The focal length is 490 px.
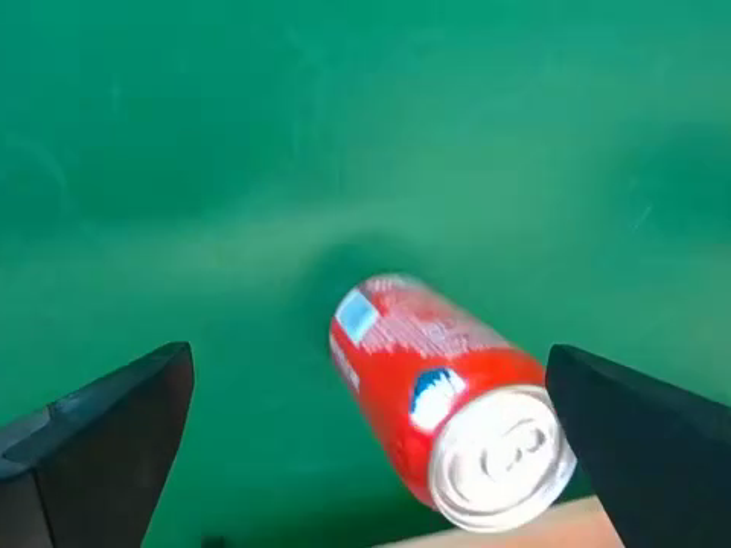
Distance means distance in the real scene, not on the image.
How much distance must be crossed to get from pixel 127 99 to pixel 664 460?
229 millimetres

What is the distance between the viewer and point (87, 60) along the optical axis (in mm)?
204

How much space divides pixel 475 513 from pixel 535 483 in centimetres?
2.4

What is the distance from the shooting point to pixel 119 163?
21.7cm

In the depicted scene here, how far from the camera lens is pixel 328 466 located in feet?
0.961

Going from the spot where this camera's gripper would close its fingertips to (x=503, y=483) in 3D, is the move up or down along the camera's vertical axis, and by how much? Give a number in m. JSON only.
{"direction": "down", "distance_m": 0.052}

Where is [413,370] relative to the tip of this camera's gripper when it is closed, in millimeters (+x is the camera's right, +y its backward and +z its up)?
(15, -68, -14)

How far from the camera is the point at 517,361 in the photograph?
0.569ft

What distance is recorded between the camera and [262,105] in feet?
0.761

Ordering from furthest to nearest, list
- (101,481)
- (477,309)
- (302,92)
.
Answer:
(477,309) > (302,92) > (101,481)

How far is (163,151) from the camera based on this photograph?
222 mm

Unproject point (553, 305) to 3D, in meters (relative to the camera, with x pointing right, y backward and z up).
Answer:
(0.117, -0.317, -0.020)

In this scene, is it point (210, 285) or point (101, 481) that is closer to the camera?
point (101, 481)

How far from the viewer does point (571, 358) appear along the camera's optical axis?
102 mm

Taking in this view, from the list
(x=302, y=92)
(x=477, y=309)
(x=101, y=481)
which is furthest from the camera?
(x=477, y=309)

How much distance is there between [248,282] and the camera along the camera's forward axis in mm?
250

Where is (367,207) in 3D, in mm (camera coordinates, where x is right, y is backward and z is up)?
(1, -262, 35)

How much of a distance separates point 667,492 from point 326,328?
7.99 inches

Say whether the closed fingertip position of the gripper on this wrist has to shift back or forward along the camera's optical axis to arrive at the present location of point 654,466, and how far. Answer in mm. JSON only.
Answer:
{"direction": "back", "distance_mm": 29}

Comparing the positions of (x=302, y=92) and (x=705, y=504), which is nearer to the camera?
(x=705, y=504)

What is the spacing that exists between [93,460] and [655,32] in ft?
1.138

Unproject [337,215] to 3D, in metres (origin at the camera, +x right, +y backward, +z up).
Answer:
(-0.015, -0.257, 0.031)

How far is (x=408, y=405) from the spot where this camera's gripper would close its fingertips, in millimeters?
67

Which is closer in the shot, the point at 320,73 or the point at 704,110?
the point at 320,73

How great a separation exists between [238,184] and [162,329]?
82 millimetres

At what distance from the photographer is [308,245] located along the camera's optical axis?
0.840 ft

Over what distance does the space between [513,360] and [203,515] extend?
20.7cm
